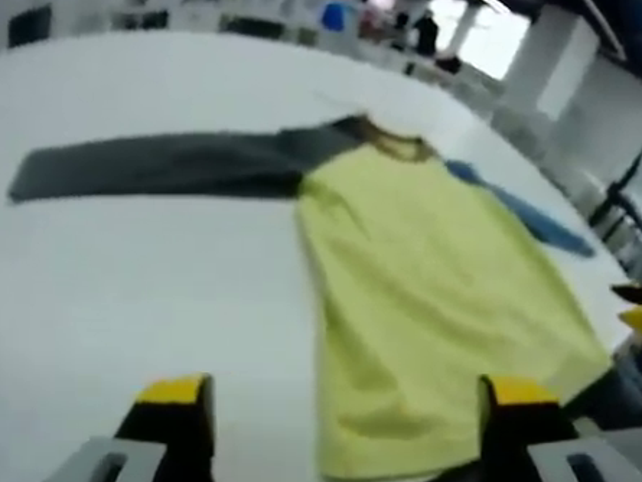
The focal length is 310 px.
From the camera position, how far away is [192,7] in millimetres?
1590

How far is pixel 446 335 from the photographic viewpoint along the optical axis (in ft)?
0.690

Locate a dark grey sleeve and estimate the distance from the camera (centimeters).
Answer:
[152, 165], 25.7 centimeters

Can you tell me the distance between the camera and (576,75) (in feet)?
9.126

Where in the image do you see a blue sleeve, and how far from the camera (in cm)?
[520, 208], 44.7 cm

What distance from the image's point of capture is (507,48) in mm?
3828

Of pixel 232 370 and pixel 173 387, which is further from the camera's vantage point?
pixel 232 370

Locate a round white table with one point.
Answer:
[44, 287]

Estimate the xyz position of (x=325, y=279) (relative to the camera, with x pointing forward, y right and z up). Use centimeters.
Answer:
(21.5, 0.3, -2.7)

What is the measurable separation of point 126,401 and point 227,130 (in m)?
0.311

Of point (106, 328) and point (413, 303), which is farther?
point (413, 303)

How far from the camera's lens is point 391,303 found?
21.8 centimetres

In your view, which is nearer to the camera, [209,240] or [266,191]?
[209,240]

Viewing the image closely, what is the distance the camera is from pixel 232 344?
0.167m

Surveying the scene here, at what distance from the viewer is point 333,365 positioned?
0.173 m

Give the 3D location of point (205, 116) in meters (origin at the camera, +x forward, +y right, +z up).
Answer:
(0.359, -0.153, 0.163)

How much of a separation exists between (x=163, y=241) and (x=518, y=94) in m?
4.837

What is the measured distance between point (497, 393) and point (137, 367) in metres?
0.170

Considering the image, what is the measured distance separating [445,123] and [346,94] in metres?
0.284

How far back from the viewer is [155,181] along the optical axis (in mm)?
244
